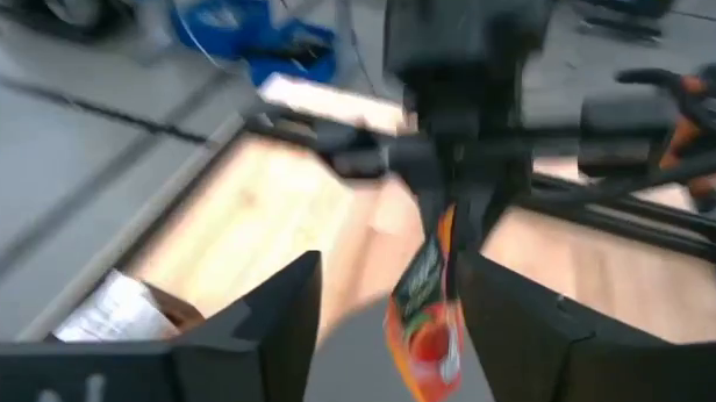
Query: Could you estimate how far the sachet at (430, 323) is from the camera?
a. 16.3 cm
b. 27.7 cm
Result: a.
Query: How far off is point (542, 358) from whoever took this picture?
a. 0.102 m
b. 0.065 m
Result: b.
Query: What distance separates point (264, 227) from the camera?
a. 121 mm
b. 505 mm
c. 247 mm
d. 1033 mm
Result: b.
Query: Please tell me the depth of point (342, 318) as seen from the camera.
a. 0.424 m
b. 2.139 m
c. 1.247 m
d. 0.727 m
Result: a.
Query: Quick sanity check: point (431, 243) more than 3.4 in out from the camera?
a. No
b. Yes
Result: b.
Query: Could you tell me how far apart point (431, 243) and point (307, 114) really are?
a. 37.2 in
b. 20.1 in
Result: b.
